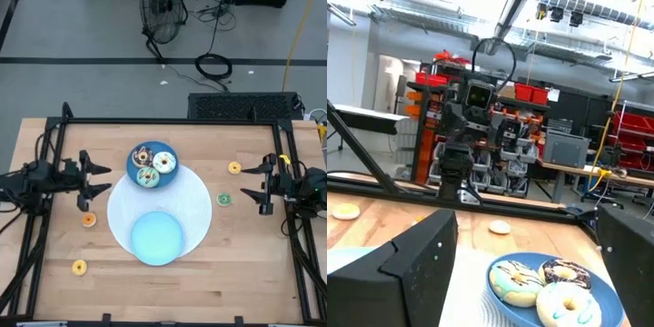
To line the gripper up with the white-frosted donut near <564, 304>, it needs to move 73 mm right.
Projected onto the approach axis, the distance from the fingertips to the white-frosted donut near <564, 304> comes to 191 mm.
